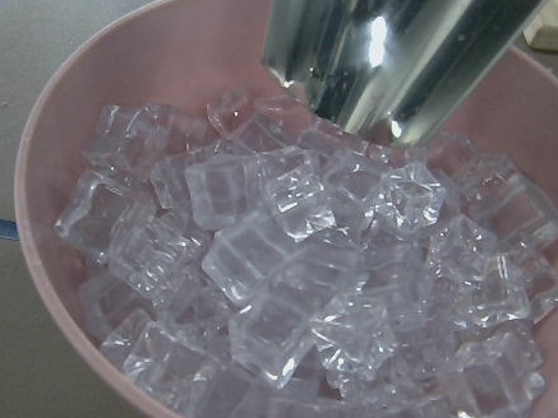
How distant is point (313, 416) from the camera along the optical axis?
0.177m

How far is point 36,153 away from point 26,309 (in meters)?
0.094

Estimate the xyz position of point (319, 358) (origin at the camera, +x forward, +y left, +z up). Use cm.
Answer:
(18.6, -1.3, -4.7)

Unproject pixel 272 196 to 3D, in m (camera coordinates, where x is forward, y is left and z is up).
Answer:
(0.219, 0.002, 0.004)

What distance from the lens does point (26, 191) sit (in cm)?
17.3

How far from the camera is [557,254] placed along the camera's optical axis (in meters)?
0.228

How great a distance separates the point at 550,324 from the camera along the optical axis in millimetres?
213

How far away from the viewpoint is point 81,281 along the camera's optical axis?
18.7 centimetres

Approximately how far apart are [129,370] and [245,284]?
0.051m

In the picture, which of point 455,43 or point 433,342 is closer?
point 455,43

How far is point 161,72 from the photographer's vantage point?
0.246 m

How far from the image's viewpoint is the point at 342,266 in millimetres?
207

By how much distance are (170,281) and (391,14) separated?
10.8 centimetres

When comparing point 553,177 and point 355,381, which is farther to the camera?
point 553,177

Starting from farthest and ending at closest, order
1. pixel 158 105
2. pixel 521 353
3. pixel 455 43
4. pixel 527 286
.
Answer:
pixel 158 105 > pixel 527 286 > pixel 521 353 > pixel 455 43

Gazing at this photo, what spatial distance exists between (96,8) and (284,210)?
0.791 ft

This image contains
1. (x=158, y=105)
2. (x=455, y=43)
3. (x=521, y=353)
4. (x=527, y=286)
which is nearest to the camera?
(x=455, y=43)

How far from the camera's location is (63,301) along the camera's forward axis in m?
0.157

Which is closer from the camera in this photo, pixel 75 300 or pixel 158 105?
pixel 75 300

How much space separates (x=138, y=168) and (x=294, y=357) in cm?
9.2

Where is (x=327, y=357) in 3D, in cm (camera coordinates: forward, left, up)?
(18.5, -1.5, -4.6)

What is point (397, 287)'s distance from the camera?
20.4 cm

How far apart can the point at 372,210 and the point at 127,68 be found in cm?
11.1
